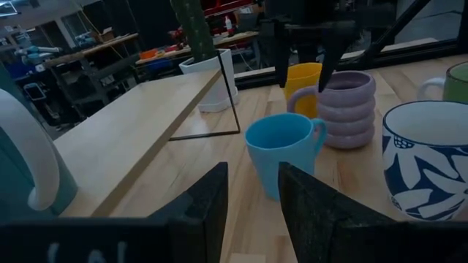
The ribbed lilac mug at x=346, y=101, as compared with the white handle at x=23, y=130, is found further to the right in the image.
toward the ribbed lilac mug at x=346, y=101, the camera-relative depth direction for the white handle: farther
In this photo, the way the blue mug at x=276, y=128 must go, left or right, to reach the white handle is left.
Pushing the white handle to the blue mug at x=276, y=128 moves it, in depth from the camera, farther
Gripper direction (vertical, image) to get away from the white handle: down.
